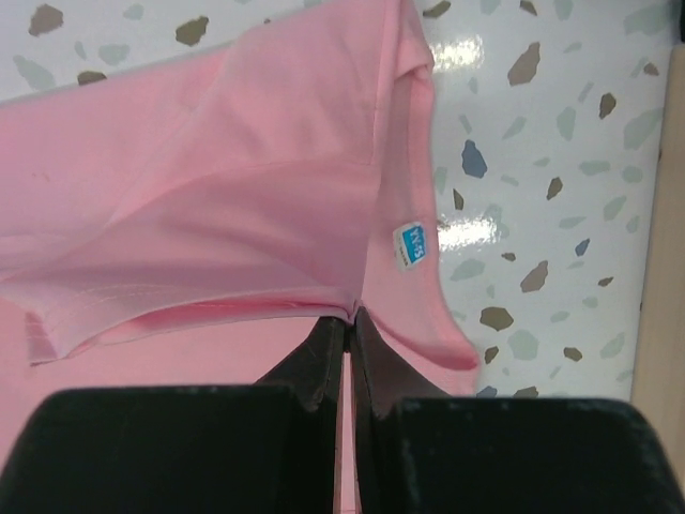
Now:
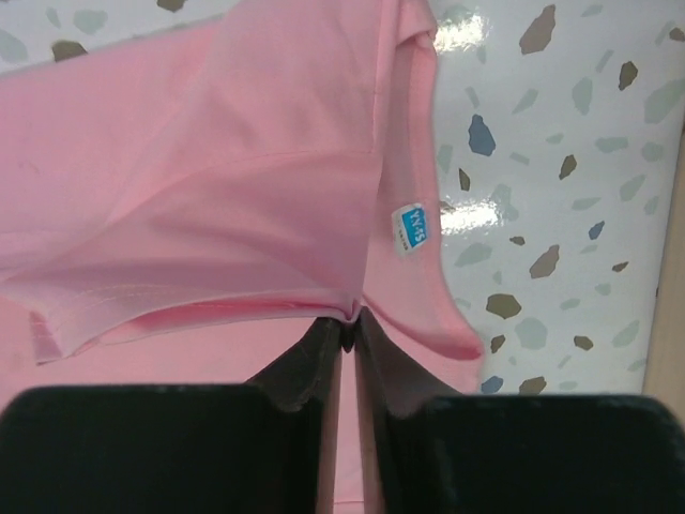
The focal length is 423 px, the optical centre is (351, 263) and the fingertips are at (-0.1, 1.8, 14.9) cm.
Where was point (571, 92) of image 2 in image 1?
[555, 120]
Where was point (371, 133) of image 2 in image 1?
[371, 146]
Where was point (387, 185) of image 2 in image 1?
[389, 204]
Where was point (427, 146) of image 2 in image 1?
[426, 169]
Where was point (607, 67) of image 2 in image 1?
[588, 98]
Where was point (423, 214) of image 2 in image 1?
[422, 232]
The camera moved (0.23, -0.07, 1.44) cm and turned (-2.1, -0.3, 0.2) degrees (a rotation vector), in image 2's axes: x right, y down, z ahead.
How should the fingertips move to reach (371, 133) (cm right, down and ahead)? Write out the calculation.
Same point in image 1: (371, 146)
Lens distortion: small
Without the rotation = (371, 146) rotated by (2.1, 0.3, -0.2) degrees = (373, 129)
Shift in y = 129 − 133 = -4 px, too small to triangulate
Depth ≈ 20.2 cm
Right of the camera = (x − centre x) × depth / focal length = (371 − 351) × 20.2 / 423 = 1.0 cm
Down from the camera = (y − centre y) × depth / focal length = (133 − 263) × 20.2 / 423 = -6.2 cm
From the fingertips = (right, down, depth) − fingertips = (1.0, -6.2, 20.2) − (-0.1, 1.8, 14.9) = (1.1, -8.0, 5.3) cm
Between the fingers? no
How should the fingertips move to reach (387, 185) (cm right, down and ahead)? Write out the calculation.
Same point in image 1: (389, 204)
Lens distortion: small
Without the rotation = (389, 204) rotated by (2.1, 0.3, -0.2) degrees = (391, 188)
Shift in x = 391 − 387 = 4 px, too small to triangulate
Depth ≈ 21.7 cm
Right of the camera = (x − centre x) × depth / focal length = (387 − 351) × 21.7 / 423 = 1.8 cm
Down from the camera = (y − centre y) × depth / focal length = (185 − 263) × 21.7 / 423 = -4.0 cm
From the fingertips = (right, down, depth) − fingertips = (1.8, -4.0, 21.7) − (-0.1, 1.8, 14.9) = (1.9, -5.8, 6.8) cm
Between the fingers? no
